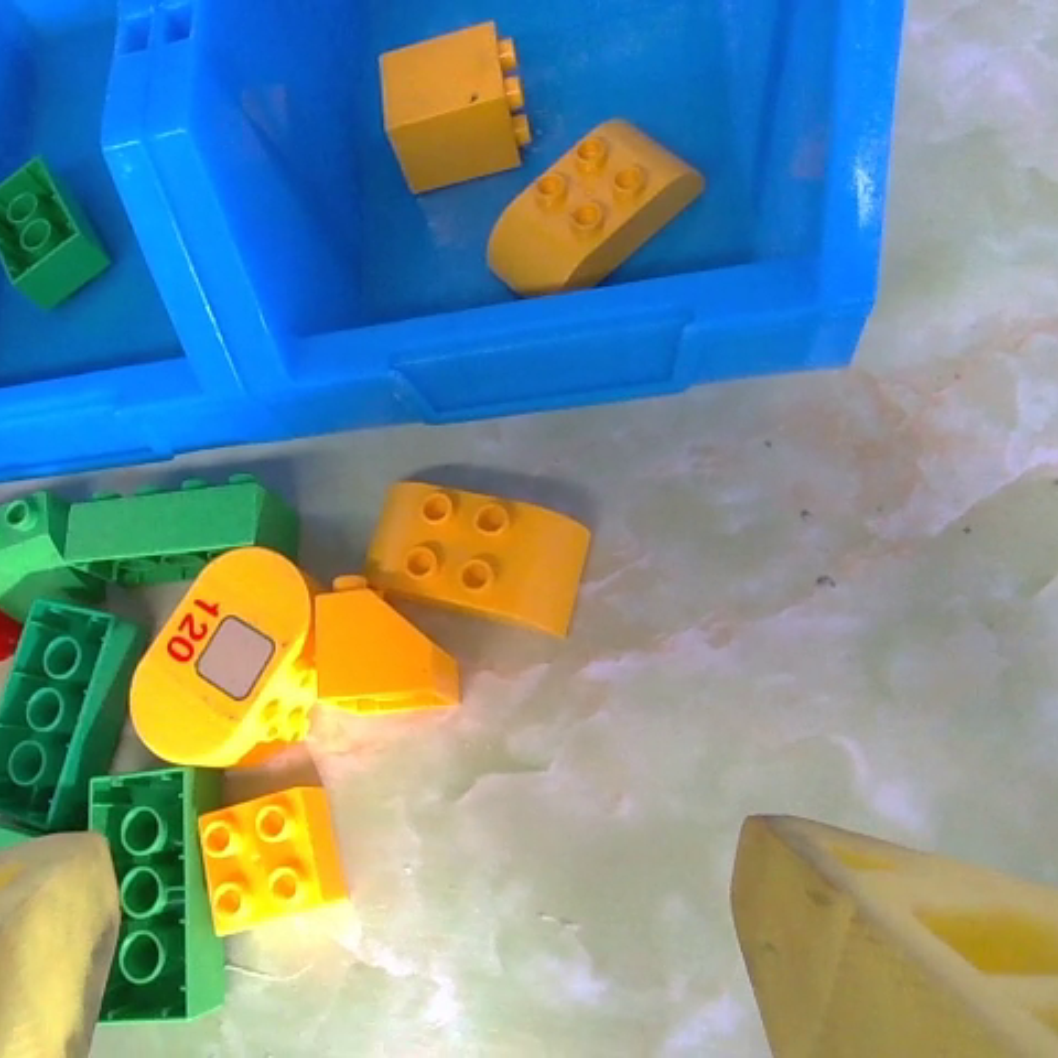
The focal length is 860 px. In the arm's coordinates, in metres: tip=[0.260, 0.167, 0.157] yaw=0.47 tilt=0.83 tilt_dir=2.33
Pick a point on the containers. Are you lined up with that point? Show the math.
Containers: at (536, 364)
Spot straight below the gripper: (589, 849)
Gap right in the picture ≈ 0.003 m
Gap up in the picture ≈ 0.117 m
Picture right, in the arm's axes = (cos(yaw), sin(yaw)) = (cos(0.47), sin(0.47)) = (0.892, 0.453)
Picture up, in the arm's axes = (-sin(yaw), cos(yaw)) = (-0.453, 0.892)
Move = gap right × picture right + gap up × picture up = 0.003 × (0.892, 0.453) + 0.117 × (-0.453, 0.892) = (-0.050, 0.106) m
Target = tip + move = (0.260, 0.167) + (-0.050, 0.106) = (0.210, 0.273) m
Distance to move = √((-0.050)² + 0.106²) = 0.117 m
Lined up (within 0.02 m)? 0.117 ≥ 0.02, so no
